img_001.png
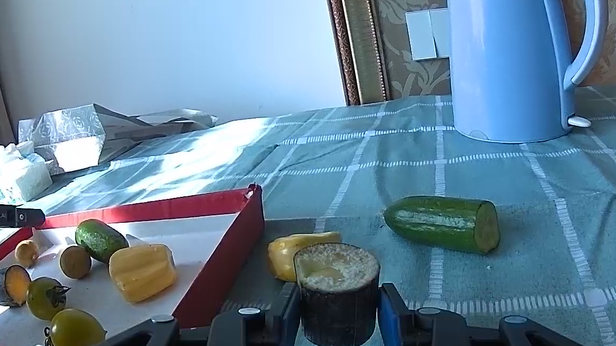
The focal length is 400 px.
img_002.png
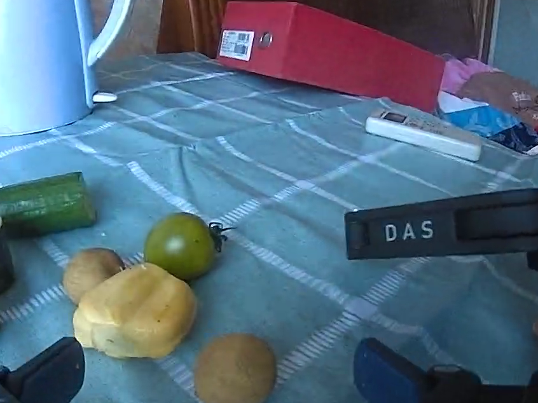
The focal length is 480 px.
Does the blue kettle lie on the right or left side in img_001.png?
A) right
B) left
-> A
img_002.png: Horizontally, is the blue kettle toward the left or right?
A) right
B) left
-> B
